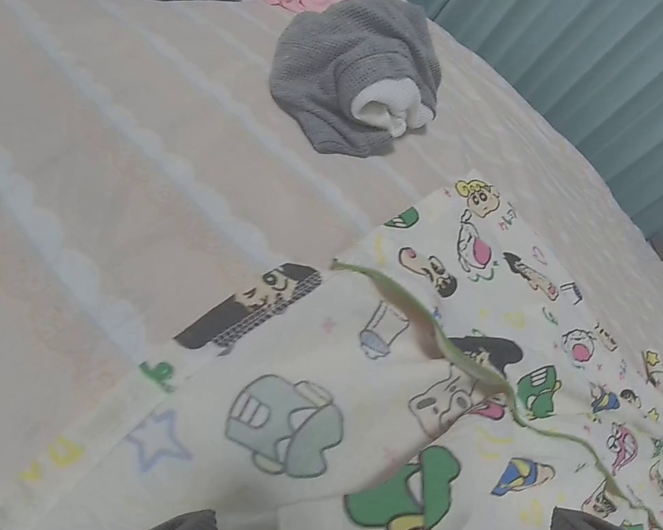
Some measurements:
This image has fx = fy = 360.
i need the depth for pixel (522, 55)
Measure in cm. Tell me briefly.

Pixel (522, 55) sits 119.2 centimeters from the camera.

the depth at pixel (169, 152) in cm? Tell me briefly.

Pixel (169, 152) has a depth from the camera of 20.0 centimeters.

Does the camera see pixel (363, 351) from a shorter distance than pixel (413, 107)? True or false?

true

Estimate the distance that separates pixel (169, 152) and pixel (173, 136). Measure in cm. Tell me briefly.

As the crow flies, pixel (169, 152) to pixel (173, 136) is 1.6 centimeters.

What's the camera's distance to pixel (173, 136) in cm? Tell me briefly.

The depth of pixel (173, 136) is 20.9 centimeters.

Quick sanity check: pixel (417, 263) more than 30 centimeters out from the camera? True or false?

false

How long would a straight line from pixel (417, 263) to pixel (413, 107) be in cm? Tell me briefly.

Straight-line distance, pixel (417, 263) to pixel (413, 107): 17.5 centimeters.

